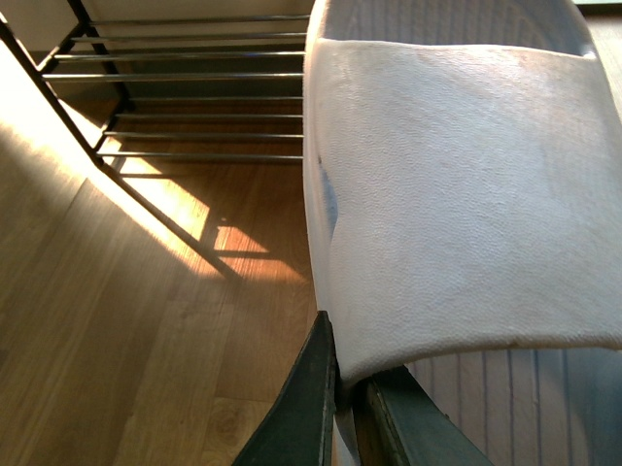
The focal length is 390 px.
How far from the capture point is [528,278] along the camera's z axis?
0.07 m

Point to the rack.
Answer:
(195,78)

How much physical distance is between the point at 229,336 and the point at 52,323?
280mm

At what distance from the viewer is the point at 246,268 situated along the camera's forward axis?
61.8cm

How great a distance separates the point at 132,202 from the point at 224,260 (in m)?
0.23

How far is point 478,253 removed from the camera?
2.80 inches

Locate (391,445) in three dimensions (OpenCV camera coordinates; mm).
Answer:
(13, 33, 61)

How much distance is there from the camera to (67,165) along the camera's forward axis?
779 mm

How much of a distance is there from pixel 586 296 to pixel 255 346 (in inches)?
20.22

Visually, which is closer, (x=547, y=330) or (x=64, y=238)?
(x=547, y=330)

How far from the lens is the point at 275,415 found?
0.206 feet

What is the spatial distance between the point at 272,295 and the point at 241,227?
0.469 feet

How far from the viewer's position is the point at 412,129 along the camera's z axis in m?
0.09

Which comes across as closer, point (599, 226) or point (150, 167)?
point (599, 226)

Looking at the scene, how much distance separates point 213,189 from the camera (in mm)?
717

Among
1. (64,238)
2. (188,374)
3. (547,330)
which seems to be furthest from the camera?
(64,238)

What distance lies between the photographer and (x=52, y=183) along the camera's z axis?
29.54 inches

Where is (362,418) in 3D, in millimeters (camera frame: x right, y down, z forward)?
(10, 34, 73)
